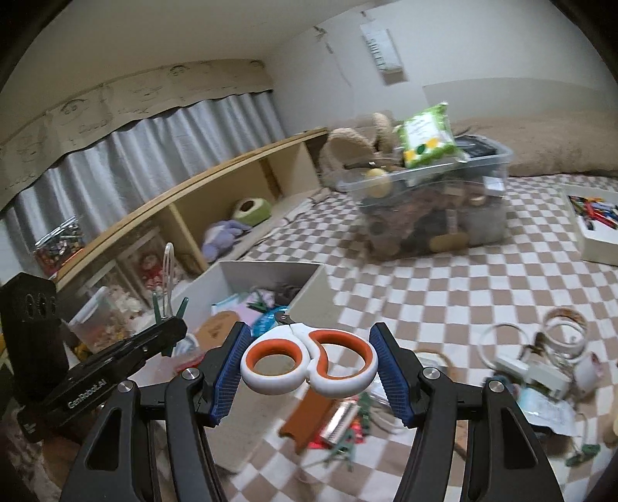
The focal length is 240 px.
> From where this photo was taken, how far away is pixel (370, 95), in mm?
Depth: 982 mm.
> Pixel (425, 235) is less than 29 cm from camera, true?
No.
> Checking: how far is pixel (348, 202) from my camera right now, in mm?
Pixel (348, 202) sits about 889 mm away.
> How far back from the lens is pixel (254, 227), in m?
About 0.930 m.
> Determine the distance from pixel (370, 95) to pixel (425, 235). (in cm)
Estimated: 97.5 cm.
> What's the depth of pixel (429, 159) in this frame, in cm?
Close to 35.5 cm.
